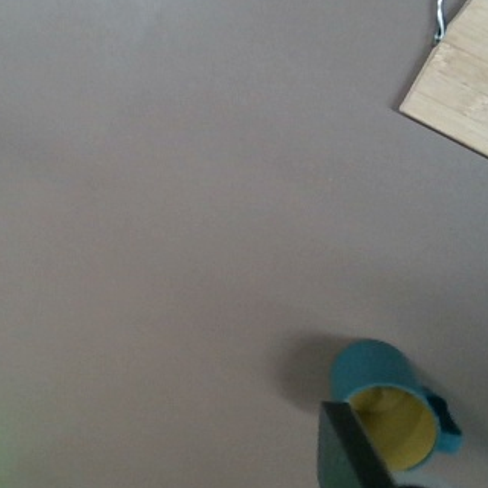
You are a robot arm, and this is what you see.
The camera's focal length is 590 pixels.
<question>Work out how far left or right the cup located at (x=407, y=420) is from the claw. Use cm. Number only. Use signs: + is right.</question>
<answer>+20.2</answer>
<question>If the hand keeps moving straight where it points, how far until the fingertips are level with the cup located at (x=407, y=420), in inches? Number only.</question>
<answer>12.9</answer>
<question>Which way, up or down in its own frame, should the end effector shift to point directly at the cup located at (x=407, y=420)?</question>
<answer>down</answer>
